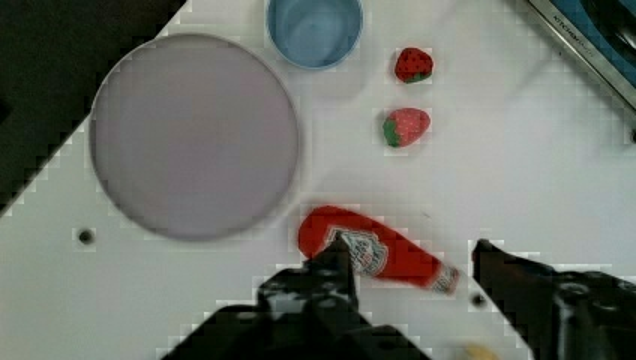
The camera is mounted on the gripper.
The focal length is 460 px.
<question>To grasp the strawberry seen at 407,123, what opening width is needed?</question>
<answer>5.6 centimetres</answer>
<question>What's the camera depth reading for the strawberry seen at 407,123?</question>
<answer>56.5 centimetres</answer>
